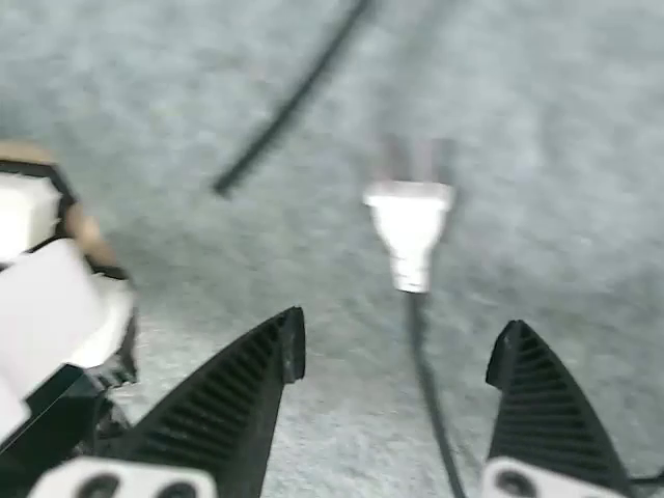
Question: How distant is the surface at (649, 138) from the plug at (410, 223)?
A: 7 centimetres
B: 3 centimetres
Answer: A

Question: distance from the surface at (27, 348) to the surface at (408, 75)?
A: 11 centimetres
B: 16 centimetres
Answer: B

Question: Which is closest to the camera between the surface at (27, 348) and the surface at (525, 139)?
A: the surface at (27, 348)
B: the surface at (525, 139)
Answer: B

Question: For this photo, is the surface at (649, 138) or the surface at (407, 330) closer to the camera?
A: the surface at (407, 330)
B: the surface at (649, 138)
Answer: B

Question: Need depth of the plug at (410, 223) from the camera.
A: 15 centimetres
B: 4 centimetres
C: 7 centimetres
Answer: A

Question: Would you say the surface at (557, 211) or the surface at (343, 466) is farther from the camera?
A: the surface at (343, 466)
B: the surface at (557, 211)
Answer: A

